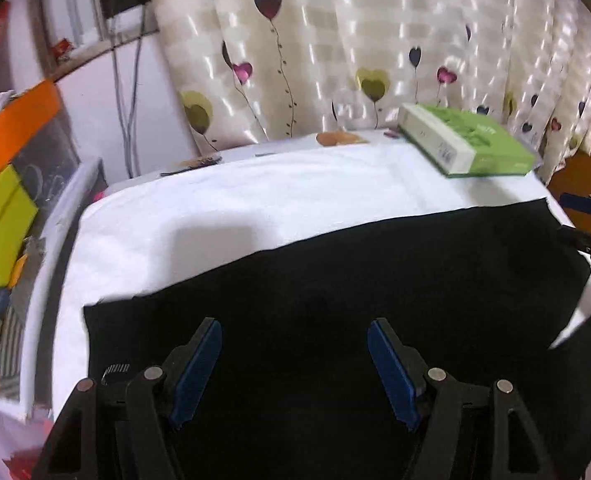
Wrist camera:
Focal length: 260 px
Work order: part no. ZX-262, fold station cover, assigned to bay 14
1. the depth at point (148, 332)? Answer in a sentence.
Point (148, 332) is at a depth of 150 mm.
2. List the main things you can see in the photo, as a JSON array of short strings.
["black cloth", "white table cover", "green and white box", "curtain with heart-shaped balloons", "two black gripper jaws with blue pads", "cables"]
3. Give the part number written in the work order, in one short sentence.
The part number is ZX-262.
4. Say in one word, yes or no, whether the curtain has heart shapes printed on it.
Yes
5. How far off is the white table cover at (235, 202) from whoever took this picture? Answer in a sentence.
The white table cover at (235, 202) is at a depth of 253 mm.
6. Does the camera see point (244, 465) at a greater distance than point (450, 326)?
nope
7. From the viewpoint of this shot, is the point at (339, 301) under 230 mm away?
yep
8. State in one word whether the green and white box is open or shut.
Shut
